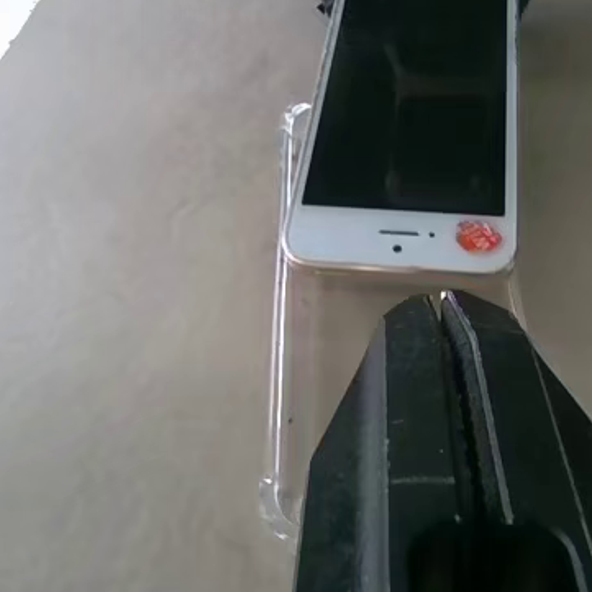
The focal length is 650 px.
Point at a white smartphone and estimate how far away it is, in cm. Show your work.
Location: (404, 186)
Edges: (312, 112), (515, 117)
Span in the image = √((515 − 312)² + (117 − 112)²) = 203 px
Actual span ≈ 5.3 cm
Distance from the camera = focal length × actual span ÷ span in the image = 650 × 5.3 ÷ 203 = 17.0 cm
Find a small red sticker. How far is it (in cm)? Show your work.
Location: (478, 235)
Edges: (456, 237), (500, 237)
Span in the image = 500 − 456 = 44 px
Actual span ≈ 1.0 cm
Distance from the camera = focal length × actual span ÷ span in the image = 650 × 1.0 ÷ 44 = 14.8 cm
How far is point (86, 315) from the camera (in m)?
0.161
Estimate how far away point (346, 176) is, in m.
0.161
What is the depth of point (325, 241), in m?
0.151
